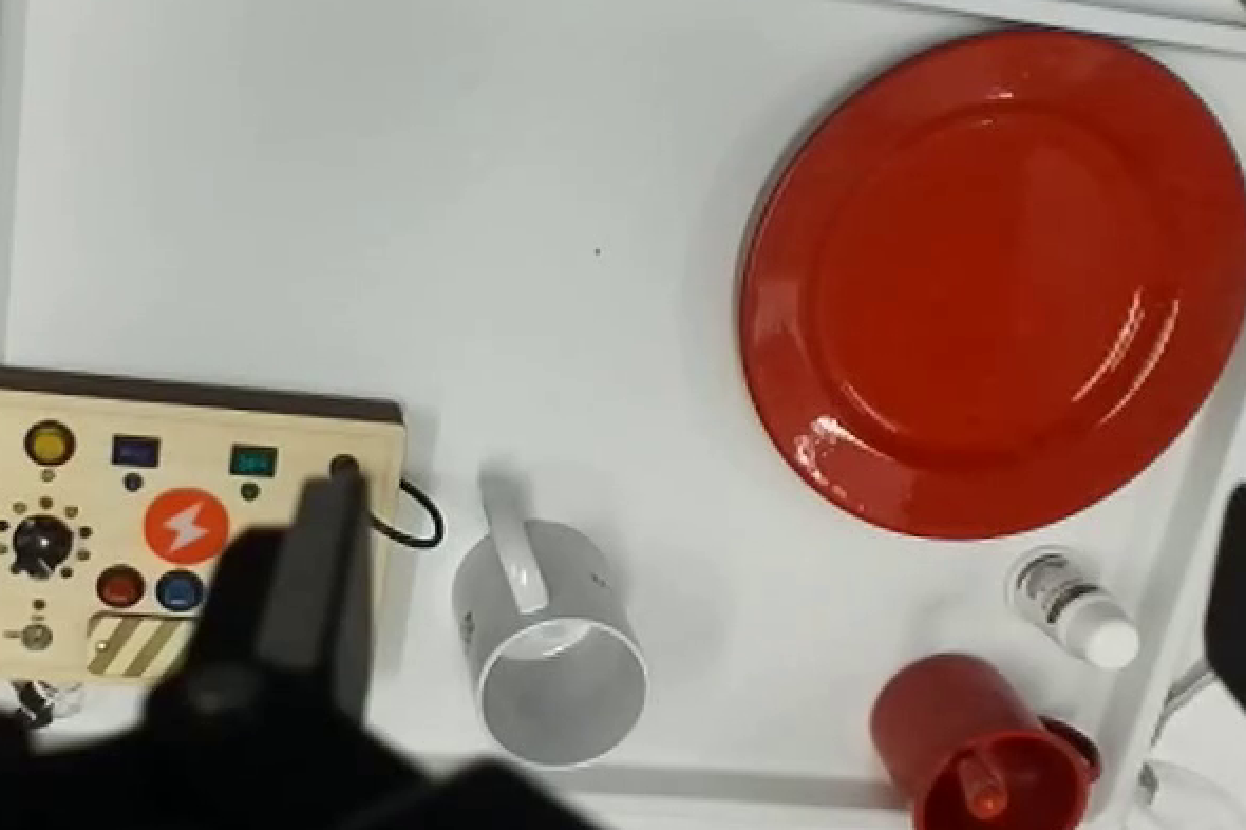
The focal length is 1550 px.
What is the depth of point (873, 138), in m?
0.73
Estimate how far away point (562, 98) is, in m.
0.72
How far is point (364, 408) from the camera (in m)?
0.75
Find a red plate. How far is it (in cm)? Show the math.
Position in the image: (993, 292)
Edge pixels: (803, 476), (1188, 90)
Span in pixels = sqrt((1188 - 803)^2 + (476 - 90)^2) = 545 px
Real span: about 25.7 cm
Distance from the camera = focal length * real span / span in pixels = 1550 * 25.7 / 545 = 73.1 cm
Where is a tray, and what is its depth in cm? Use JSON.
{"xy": [374, 134], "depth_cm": 71.6}
